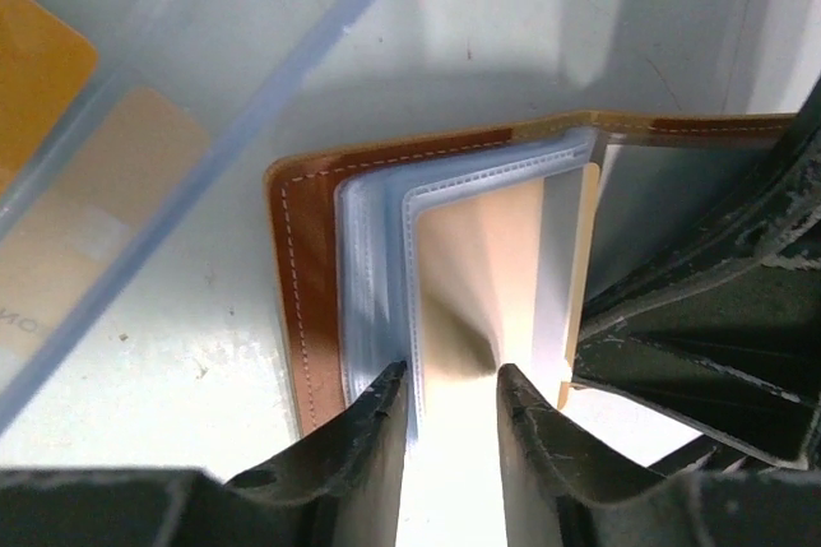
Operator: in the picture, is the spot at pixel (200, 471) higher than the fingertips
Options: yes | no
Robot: no
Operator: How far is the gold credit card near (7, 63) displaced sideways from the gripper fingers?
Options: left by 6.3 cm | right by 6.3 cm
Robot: left by 6.3 cm
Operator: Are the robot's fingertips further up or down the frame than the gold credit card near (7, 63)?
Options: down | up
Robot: down
